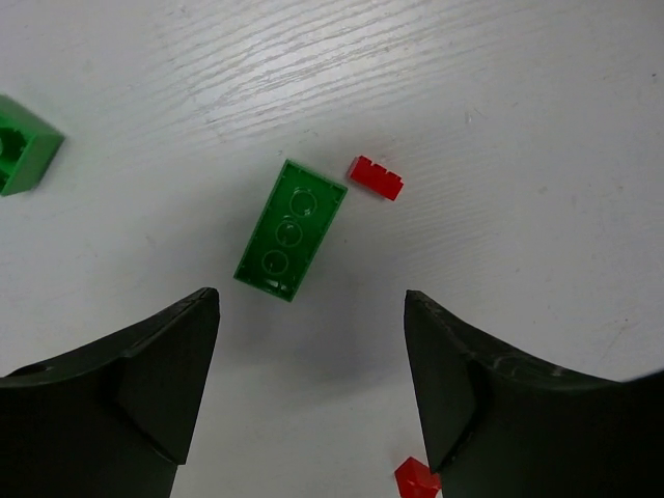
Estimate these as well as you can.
Tell me how far into the scene point x=595, y=132 sits, measured from the camera. Use a full sentence. -> Relative to the camera, point x=595, y=132 sits at a depth of 7.8 in.
Based on this photo, what's the distance between point x=533, y=343 and point x=661, y=151? Use a full sentence. -> The distance of point x=533, y=343 from point x=661, y=151 is about 4.7 in.
Find the distance between point x=551, y=270 and the camera. Use a full sentence. -> The distance from the camera to point x=551, y=270 is 8.7 in.
Find the distance between point x=261, y=36 and the camera. Use a full sentence. -> Looking through the camera, point x=261, y=36 is about 7.1 in away.
I need to know which is nearer the camera, point x=550, y=149 or point x=533, y=343. Use a full sentence. -> Between point x=550, y=149 and point x=533, y=343, the one that comes first in depth is point x=550, y=149.
What's the z-distance of point x=661, y=151 from the camera? Use a full sentence. -> Seen from the camera, point x=661, y=151 lies at a depth of 8.0 in.
Would you say point x=501, y=238 sits under 20 in away from the camera? -> Yes.
